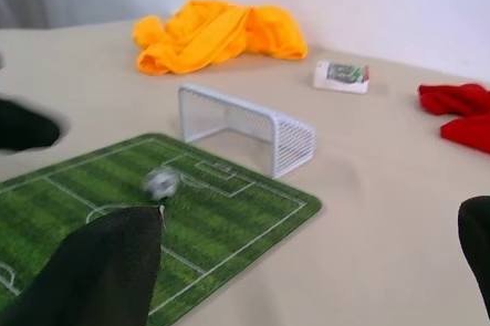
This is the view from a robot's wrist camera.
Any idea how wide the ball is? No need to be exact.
3 cm

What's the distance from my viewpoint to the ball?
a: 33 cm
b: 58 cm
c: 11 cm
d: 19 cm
a

